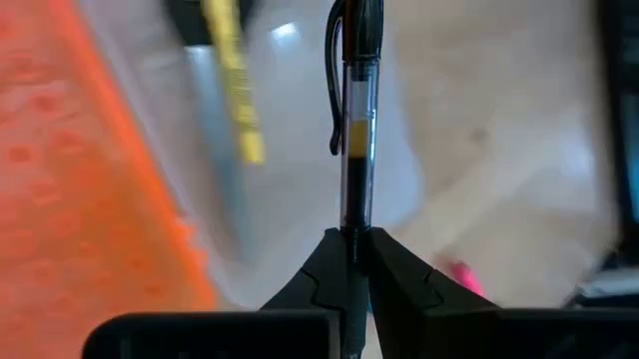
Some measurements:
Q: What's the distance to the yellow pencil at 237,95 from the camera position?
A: 169 millimeters.
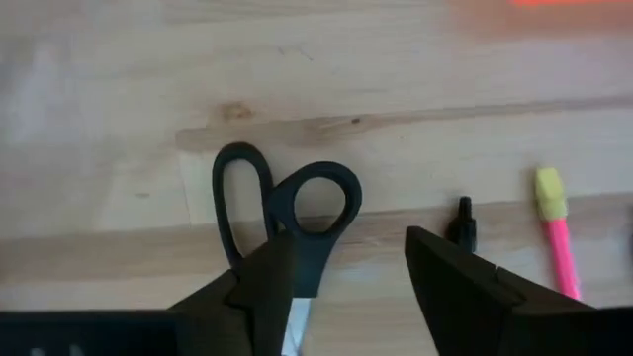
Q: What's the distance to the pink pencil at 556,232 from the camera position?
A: 159 millimeters.
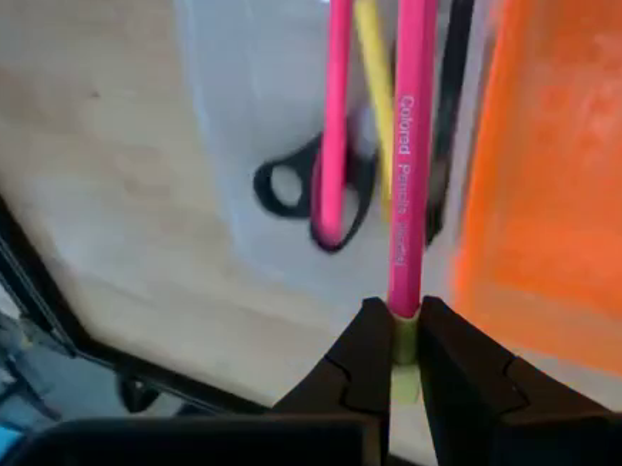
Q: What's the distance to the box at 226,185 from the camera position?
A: 315 millimeters.
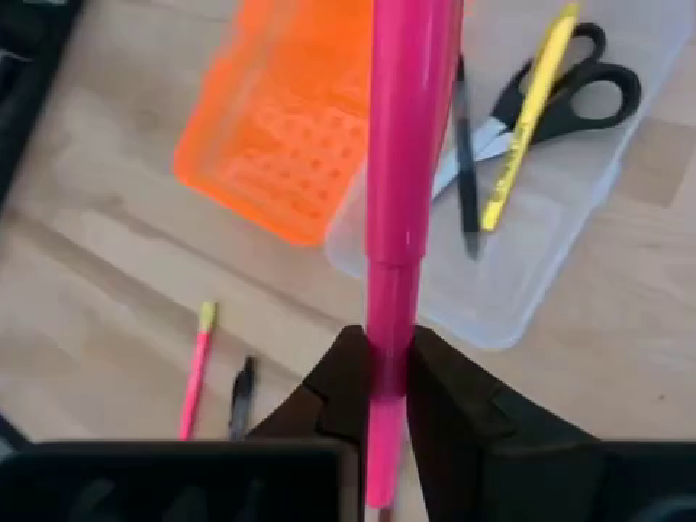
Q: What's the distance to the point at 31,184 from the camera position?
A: 458 millimeters.
